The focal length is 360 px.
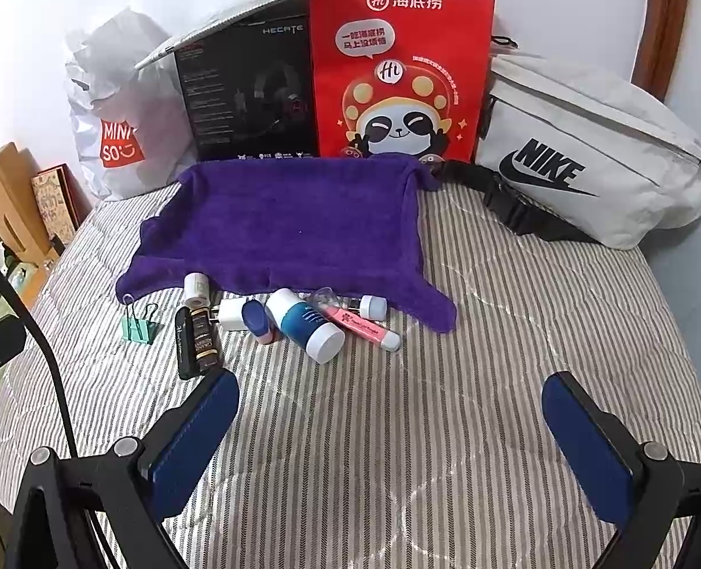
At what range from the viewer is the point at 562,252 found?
0.387 m

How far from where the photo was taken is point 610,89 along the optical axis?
28.9 centimetres

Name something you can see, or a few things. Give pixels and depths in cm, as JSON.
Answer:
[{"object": "blue-white bottle", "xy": [308, 325], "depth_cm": 30.8}, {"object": "Nike bag", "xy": [598, 149], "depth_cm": 32.4}]

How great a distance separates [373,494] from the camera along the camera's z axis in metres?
0.241

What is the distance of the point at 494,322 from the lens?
1.085 feet

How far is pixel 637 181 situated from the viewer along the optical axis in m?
0.303

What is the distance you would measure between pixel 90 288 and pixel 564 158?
0.651 m

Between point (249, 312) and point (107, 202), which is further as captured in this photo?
point (107, 202)

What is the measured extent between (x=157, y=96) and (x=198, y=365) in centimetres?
39.8

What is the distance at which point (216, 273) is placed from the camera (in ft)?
1.192

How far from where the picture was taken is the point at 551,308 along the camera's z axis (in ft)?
1.096

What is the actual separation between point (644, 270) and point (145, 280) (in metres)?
0.637

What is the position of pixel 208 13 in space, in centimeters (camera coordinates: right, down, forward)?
(-25.3, -44.0, 42.8)

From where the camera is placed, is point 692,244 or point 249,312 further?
point 692,244

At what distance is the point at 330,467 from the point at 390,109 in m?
0.423

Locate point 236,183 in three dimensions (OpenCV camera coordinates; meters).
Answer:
(-0.172, -0.147, 0.497)

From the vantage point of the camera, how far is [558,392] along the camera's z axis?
0.089 meters

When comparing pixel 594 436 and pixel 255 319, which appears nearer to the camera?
pixel 594 436
